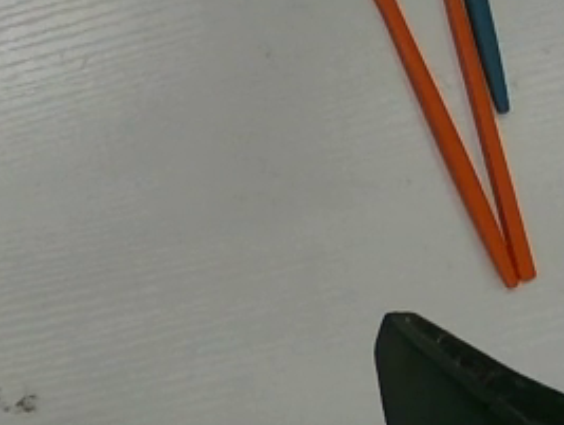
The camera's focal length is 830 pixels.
> What distance separates the spot at pixel <370, 70> from the spot at pixel <132, 174> in cm? Digits only.
9.6
> What's the distance from my viewpoint to the spot at pixel <514, 349> in cm? Digits only.
31.7
> How far into the scene is the spot at pixel <493, 15>, counting from the camera in cm? Digits only.
32.1
> Tell me the distance from the viewpoint to the spot at pixel <370, 70>. (Unit: cm) Digits only.
31.3
